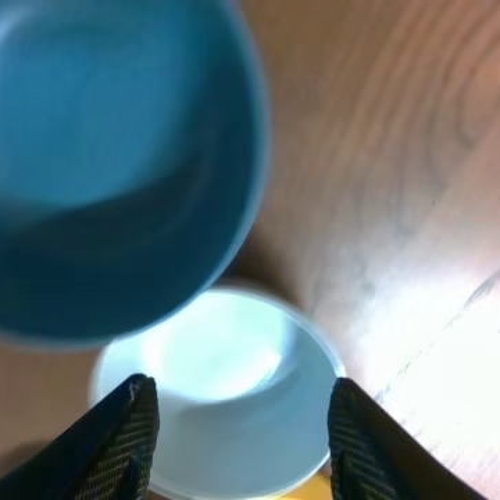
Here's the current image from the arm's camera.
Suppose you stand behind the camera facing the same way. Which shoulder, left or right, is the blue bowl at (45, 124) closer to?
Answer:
left
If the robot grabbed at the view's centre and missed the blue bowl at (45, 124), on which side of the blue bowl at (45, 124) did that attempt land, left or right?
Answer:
right
